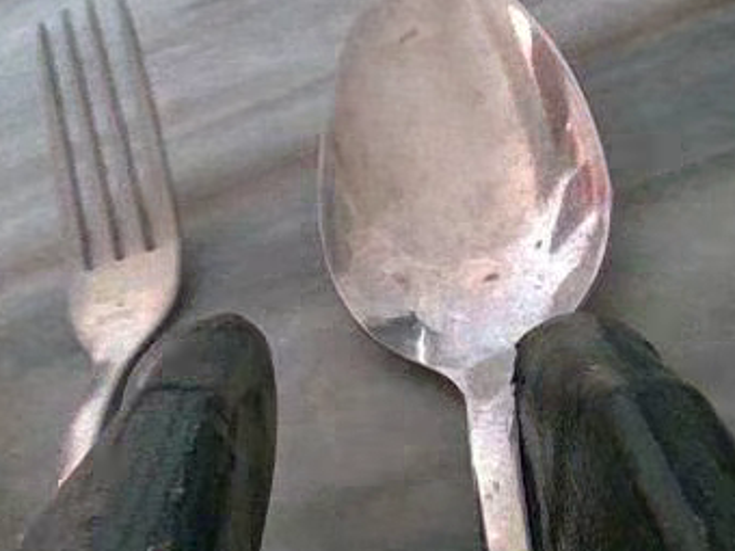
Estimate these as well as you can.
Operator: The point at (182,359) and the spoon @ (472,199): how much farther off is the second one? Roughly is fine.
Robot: 35 mm
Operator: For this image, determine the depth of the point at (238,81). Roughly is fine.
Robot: 160 mm
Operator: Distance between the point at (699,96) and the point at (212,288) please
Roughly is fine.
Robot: 73 mm
